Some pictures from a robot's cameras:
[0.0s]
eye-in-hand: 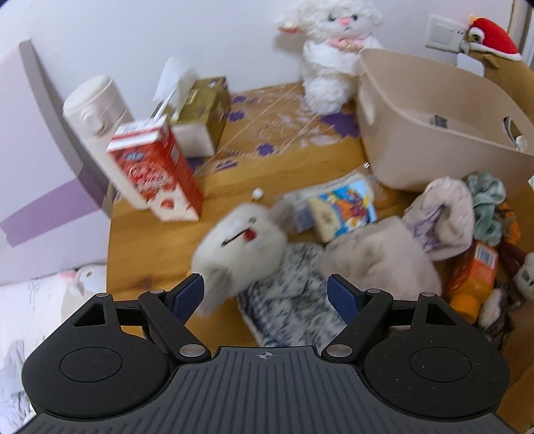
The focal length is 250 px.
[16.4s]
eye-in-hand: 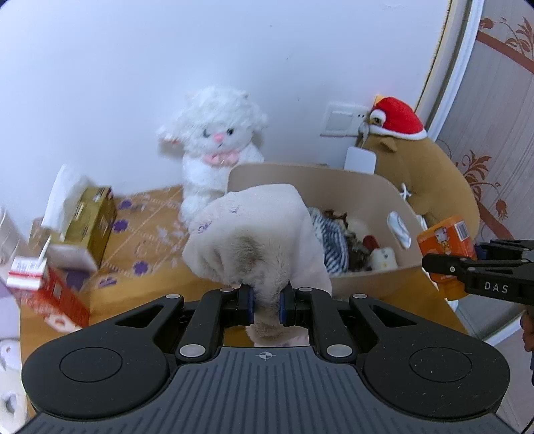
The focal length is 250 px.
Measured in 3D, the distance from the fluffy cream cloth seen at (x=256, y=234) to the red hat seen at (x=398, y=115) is 22.7 in.
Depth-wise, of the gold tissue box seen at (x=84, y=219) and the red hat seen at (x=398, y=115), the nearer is the gold tissue box.
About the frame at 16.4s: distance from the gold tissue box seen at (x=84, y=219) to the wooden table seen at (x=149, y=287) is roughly 5.9 in
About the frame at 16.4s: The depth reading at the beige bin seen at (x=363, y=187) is 17.3 in.
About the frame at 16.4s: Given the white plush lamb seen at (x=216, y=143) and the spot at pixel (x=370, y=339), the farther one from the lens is the white plush lamb seen at (x=216, y=143).
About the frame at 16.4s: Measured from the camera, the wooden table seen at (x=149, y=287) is 13.0 in away.
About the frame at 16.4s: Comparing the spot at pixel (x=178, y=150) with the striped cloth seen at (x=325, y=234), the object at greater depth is the spot at pixel (x=178, y=150).
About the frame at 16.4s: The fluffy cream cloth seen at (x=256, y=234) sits 4.6 in from the camera.
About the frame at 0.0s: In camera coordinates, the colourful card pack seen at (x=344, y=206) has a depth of 9.7 in.
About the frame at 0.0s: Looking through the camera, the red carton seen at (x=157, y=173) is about 8.7 in away.
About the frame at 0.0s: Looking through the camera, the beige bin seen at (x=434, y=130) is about 7.2 in away.
